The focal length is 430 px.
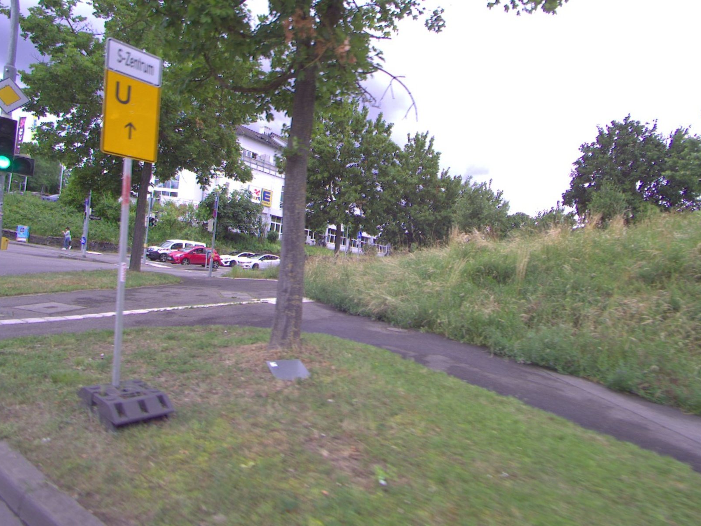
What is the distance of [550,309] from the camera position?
9194mm

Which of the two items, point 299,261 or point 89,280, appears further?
point 89,280

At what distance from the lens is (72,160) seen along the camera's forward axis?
14.2 metres

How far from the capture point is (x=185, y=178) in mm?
50982

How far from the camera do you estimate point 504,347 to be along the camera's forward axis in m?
7.55

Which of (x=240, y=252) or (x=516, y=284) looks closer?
(x=516, y=284)

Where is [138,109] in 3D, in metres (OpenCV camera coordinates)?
(-1.68, -1.17, 3.51)

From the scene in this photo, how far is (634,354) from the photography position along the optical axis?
251 inches

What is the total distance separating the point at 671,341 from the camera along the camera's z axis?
720 cm

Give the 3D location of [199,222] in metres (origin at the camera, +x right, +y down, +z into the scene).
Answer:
(-15.20, -3.90, 44.20)

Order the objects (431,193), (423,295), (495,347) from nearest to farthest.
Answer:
1. (495,347)
2. (423,295)
3. (431,193)

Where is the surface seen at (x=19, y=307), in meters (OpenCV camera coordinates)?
(-6.03, 0.78, 8.04)

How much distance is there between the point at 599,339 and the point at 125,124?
712 cm

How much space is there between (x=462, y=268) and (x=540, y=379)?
619 centimetres

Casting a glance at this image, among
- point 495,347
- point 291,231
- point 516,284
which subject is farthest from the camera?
point 516,284

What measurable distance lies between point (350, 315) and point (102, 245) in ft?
102

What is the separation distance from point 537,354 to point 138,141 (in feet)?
20.5

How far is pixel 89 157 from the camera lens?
47.7ft

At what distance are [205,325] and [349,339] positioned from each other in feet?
8.67

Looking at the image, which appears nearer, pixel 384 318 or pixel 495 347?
pixel 495 347

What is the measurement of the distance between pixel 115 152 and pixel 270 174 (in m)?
54.0

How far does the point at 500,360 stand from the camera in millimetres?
7118

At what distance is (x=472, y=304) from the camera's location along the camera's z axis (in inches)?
395
